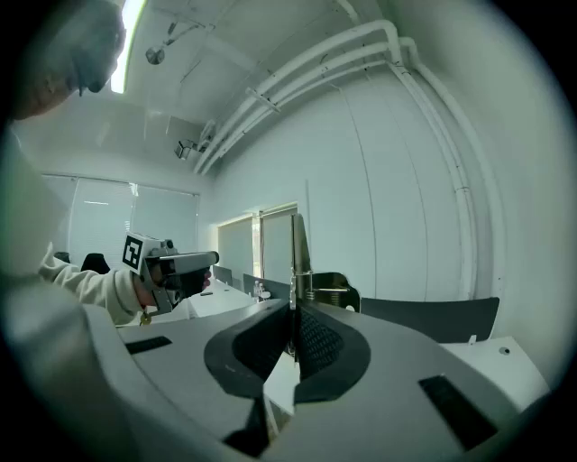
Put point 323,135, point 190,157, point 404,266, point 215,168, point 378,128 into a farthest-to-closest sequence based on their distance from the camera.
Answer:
point 215,168, point 190,157, point 323,135, point 378,128, point 404,266

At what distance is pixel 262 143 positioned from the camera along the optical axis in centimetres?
164.9

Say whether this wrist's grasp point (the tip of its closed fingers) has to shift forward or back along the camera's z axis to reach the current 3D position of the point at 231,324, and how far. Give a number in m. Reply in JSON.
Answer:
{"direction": "back", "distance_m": 0.042}

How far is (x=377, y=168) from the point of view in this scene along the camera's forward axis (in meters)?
0.79

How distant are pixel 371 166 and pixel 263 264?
1.52m

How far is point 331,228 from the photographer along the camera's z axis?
3.250 ft

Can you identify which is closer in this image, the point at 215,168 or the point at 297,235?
the point at 297,235

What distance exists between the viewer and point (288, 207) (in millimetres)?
1464

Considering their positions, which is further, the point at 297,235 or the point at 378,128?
the point at 378,128

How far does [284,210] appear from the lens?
1524mm

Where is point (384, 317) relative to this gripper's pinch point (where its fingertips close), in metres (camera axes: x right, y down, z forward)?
(0.525, 0.427, 0.476)

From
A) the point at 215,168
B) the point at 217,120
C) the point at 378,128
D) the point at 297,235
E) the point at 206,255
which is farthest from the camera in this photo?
the point at 215,168

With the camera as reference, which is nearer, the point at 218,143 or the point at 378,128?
the point at 378,128

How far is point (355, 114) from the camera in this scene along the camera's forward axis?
87.9 centimetres

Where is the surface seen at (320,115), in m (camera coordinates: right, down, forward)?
(0.300, -1.141, 1.103)

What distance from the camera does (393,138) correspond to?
70.7 centimetres

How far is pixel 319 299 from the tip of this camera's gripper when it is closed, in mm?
35

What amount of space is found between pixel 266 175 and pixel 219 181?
1.51m

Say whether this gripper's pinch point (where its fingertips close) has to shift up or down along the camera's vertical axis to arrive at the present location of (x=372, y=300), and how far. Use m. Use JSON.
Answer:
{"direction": "down", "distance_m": 0.345}

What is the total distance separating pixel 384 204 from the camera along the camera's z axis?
0.76 m

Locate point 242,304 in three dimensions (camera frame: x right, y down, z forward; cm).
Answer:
(-48.5, 76.0, 124.2)

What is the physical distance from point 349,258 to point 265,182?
120.6 centimetres

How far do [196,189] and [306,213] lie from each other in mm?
2524

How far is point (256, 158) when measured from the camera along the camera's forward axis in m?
1.70

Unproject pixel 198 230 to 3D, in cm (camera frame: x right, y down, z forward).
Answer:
(-182.3, 0.9, 239.8)

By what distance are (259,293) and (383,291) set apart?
1.02 metres

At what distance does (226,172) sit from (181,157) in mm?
1124
